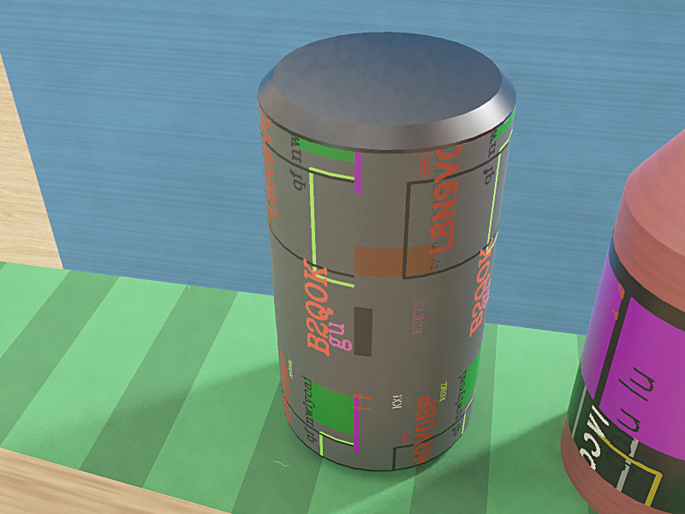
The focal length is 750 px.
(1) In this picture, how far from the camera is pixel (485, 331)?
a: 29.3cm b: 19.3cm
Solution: a
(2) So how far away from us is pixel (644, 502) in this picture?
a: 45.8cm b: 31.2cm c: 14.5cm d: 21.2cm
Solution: d
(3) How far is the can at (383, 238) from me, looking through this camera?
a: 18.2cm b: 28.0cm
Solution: a
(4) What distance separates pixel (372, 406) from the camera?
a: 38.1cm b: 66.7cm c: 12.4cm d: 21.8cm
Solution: d
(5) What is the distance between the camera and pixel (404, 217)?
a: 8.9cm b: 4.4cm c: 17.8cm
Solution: c
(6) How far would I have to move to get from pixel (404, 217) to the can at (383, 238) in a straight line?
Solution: 0.8cm
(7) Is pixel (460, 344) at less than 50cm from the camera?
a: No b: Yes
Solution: b
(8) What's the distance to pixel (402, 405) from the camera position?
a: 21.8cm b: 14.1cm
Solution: a
